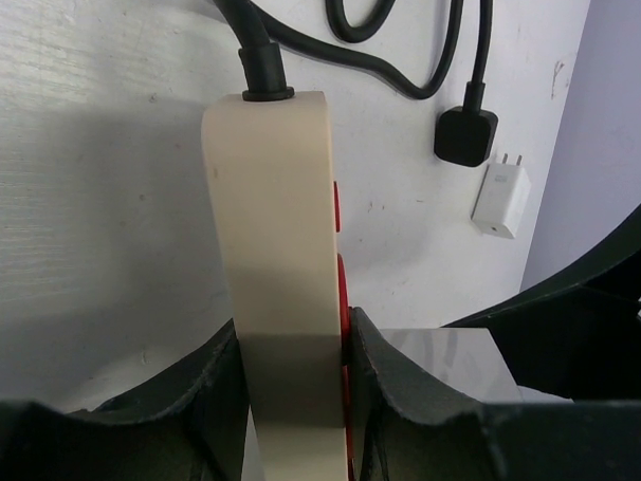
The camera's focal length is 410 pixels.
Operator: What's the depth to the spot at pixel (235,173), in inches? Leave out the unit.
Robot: 3.6
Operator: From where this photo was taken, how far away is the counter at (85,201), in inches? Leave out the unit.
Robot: 4.7
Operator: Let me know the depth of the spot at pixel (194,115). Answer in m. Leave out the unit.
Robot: 0.139
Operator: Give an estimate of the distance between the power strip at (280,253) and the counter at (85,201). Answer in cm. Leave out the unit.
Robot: 6.3
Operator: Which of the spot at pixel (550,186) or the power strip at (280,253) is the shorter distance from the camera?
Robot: power strip at (280,253)
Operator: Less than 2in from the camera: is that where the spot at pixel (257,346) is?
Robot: No.
